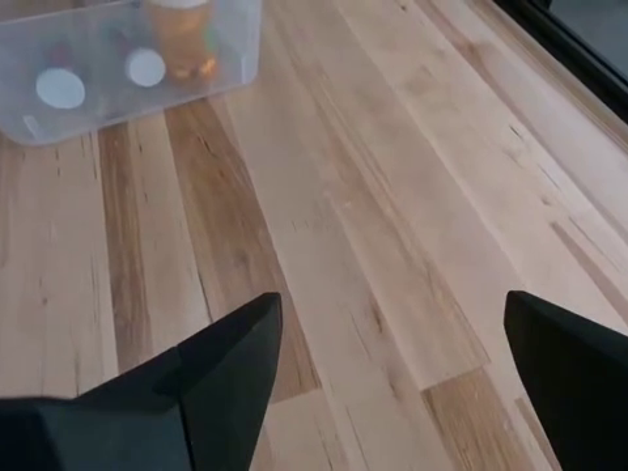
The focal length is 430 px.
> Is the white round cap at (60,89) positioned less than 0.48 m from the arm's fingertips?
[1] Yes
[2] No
[1] Yes
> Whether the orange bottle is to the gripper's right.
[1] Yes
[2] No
[2] No
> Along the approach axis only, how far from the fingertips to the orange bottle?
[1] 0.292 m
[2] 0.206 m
[2] 0.206 m
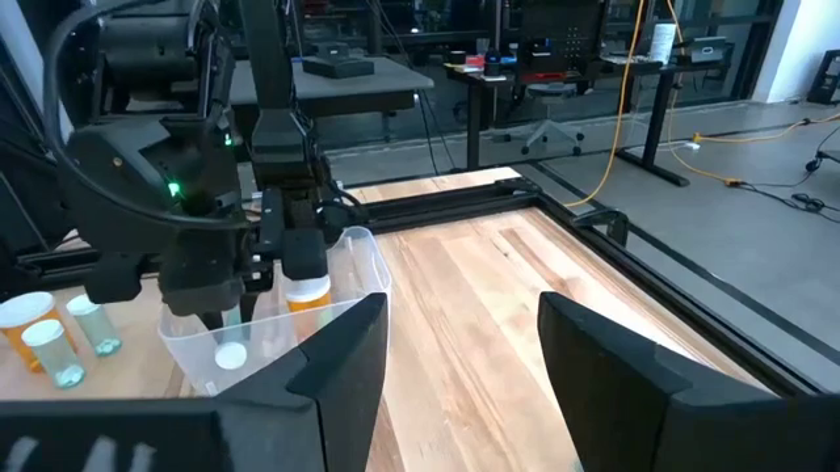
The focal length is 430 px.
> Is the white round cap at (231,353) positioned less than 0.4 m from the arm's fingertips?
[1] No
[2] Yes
[2] Yes
